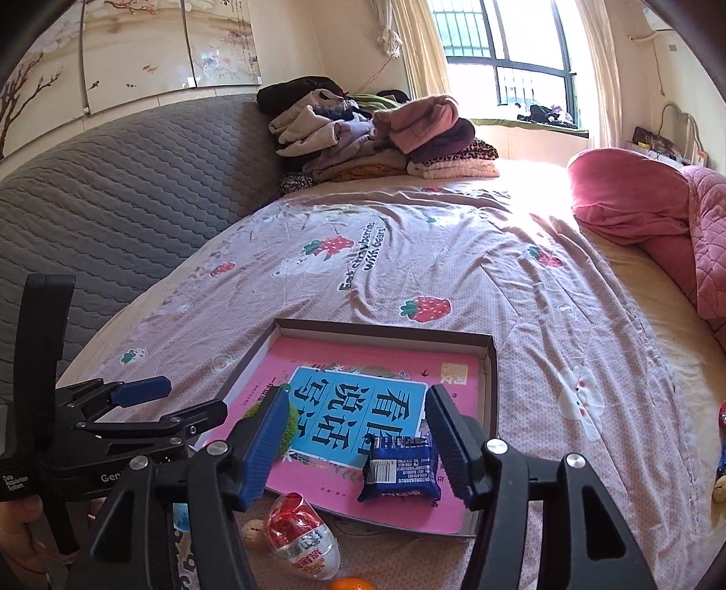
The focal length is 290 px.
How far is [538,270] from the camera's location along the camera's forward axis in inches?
16.50

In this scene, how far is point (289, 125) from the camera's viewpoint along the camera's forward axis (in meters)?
1.148

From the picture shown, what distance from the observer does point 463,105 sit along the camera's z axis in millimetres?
2370

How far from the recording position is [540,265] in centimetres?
43.5

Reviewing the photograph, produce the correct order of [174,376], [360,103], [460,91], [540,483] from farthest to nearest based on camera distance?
[460,91], [360,103], [174,376], [540,483]

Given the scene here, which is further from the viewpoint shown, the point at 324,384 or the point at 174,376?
the point at 174,376

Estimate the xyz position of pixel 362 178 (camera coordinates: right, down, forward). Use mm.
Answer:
(-1, -505, 1163)

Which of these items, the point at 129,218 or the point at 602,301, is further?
the point at 129,218

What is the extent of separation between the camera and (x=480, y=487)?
0.061 m

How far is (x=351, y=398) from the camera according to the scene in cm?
30.0

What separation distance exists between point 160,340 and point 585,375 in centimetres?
68.1

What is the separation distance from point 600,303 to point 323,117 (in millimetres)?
1236

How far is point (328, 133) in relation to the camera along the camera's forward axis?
107.6cm

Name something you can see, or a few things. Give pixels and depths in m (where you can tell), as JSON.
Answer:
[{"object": "shallow dark box", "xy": [490, 364], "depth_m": 0.290}, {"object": "blue snack packet", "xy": [400, 468], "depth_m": 0.202}, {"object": "clear red-filled egg capsule", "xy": [299, 533]}, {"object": "pink book", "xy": [362, 360], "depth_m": 0.347}, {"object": "tangerine", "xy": [350, 586]}]

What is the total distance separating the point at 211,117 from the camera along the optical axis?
895 mm

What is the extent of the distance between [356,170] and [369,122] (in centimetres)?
34.4

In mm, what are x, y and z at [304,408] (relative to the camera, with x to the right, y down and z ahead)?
(-66, 127, 299)

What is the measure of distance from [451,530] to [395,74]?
2.857 metres
